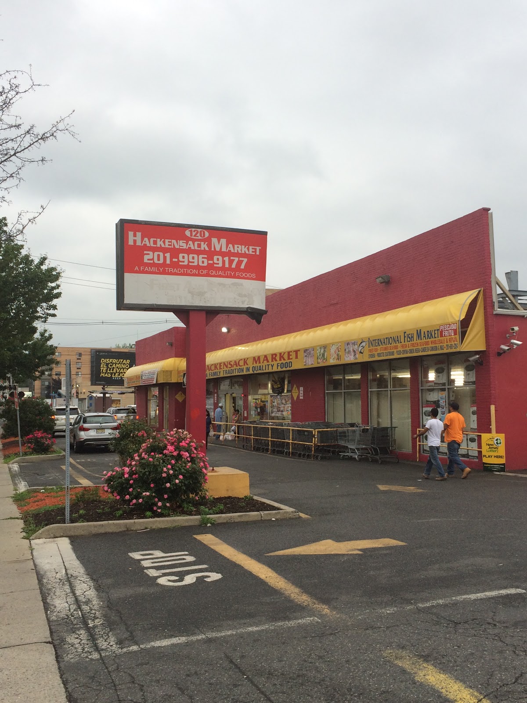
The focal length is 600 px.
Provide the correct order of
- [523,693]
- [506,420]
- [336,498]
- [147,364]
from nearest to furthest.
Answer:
[523,693], [336,498], [506,420], [147,364]

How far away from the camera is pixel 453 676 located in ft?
12.7

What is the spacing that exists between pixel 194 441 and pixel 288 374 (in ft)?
51.8

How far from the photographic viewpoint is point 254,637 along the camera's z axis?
459 centimetres

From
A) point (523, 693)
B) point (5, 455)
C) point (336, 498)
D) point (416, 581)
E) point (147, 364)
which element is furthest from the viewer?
point (147, 364)

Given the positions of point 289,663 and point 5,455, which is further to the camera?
point 5,455

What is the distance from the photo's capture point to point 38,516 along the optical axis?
9.34 meters

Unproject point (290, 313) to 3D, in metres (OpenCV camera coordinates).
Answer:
(1.17, -1.66, 25.73)

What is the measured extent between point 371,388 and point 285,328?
6.85 m

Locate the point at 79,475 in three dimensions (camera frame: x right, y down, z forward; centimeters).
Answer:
(-486, 328, 1575)

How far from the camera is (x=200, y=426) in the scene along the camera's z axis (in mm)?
11414

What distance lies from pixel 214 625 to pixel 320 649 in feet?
3.16

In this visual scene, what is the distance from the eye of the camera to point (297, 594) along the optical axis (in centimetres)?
562

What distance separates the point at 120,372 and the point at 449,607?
243 feet

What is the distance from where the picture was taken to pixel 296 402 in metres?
25.1

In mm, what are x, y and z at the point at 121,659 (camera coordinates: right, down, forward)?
(-1011, 2189, 4242)

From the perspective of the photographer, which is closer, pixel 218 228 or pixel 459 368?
pixel 218 228

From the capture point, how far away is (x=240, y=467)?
1767 centimetres

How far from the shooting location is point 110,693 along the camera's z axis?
12.3 feet

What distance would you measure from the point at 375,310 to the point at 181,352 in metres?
18.9

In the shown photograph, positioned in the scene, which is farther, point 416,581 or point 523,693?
point 416,581

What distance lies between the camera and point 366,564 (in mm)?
6691

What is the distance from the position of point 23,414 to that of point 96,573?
19.6m
